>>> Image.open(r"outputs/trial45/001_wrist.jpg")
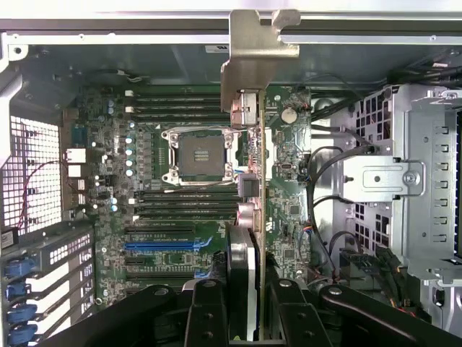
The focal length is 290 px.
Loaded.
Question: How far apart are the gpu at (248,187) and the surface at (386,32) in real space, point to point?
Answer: ~185 mm.

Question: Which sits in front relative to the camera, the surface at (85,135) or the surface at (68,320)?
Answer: The surface at (68,320).

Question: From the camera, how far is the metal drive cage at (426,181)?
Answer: ~292 mm.

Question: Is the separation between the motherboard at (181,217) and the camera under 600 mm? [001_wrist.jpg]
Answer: Yes.

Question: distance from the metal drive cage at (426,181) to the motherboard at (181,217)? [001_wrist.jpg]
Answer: ~281 mm.

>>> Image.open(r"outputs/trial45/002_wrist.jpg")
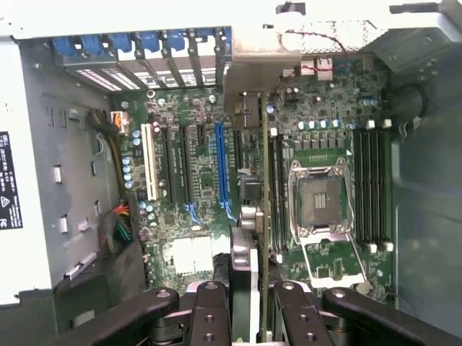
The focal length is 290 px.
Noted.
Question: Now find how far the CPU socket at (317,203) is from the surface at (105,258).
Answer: ~237 mm.

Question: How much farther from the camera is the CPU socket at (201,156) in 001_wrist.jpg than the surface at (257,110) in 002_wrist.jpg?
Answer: 236 mm.

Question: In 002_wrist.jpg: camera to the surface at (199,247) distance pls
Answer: ~333 mm.

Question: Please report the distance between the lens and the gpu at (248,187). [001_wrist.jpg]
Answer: ~136 mm.

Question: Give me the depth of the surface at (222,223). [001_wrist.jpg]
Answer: ~368 mm.

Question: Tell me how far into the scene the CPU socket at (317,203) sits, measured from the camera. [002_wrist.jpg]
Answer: ~341 mm.

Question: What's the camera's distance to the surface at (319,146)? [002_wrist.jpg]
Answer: ~334 mm.

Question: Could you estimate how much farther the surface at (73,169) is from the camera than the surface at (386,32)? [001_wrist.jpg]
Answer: ~115 mm.

